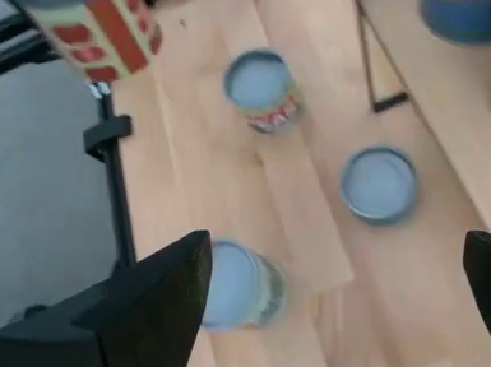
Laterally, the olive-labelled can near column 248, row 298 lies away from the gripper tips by 2 in to the left.
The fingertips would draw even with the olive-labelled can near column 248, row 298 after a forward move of 6 in.
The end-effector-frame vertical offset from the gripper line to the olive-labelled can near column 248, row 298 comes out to 5 in down.
